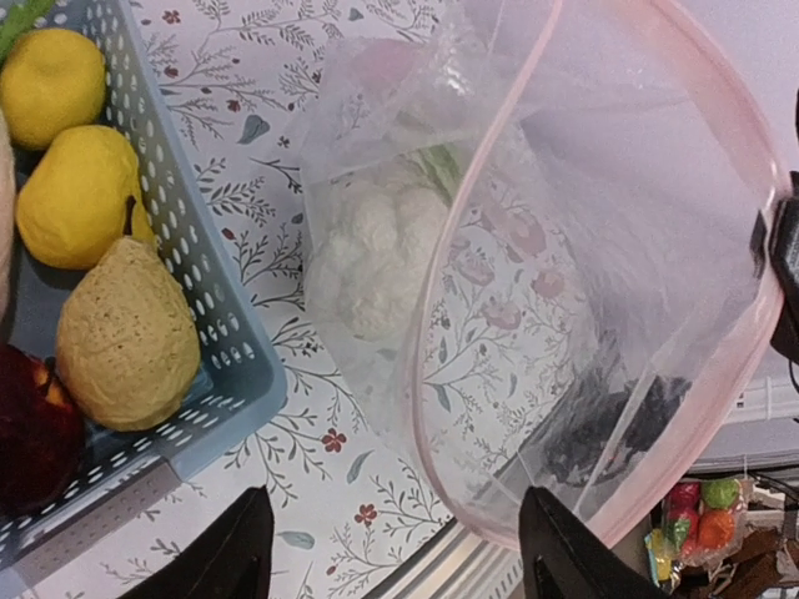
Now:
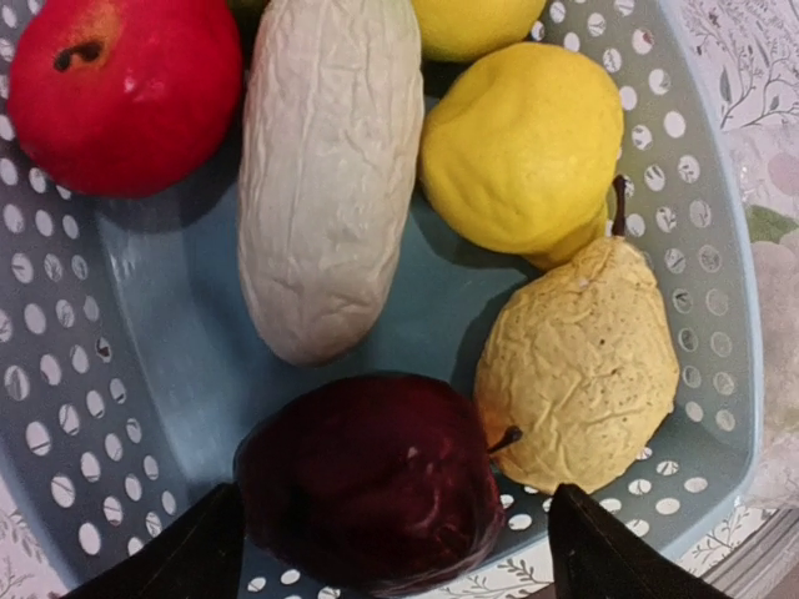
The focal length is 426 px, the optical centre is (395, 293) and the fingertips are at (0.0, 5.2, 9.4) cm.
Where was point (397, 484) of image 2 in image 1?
out of view
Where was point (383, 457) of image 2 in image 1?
out of view
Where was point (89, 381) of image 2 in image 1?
out of view
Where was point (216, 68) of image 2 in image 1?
out of view
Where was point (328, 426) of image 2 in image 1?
out of view
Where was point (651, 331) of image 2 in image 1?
[136, 288]
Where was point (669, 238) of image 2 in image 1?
[177, 232]
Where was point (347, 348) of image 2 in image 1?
out of view
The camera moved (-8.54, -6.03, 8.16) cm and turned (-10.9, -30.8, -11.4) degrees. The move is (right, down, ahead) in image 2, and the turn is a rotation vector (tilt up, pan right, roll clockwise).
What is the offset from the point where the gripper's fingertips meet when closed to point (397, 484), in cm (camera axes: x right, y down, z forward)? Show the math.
Match in image 1: out of view, so can't triangulate
Depth by eye ≈ 9.3 cm
Right of the camera ≈ 0.1 cm
Down from the camera ≈ 4.5 cm
From the fingertips = (right, down, depth) − fingertips = (0.1, 4.5, 9.3) − (0.0, 5.2, 9.4) = (0.1, -0.7, -0.1) cm
Between the fingers? yes
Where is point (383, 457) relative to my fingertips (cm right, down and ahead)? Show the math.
Match in image 1: out of view, so can't triangulate
Depth by eye ≈ 9.6 cm
Right of the camera ≈ -0.3 cm
Down from the camera ≈ 3.9 cm
From the fingertips = (right, down, depth) − fingertips = (-0.3, 3.9, 9.6) − (0.0, 5.2, 9.4) = (-0.3, -1.3, 0.2) cm
Between the fingers? maybe
